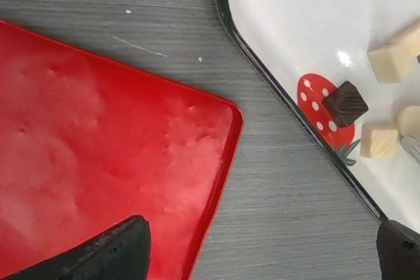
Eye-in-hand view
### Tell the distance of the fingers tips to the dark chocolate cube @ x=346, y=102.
19.2 cm

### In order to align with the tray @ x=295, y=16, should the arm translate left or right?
right

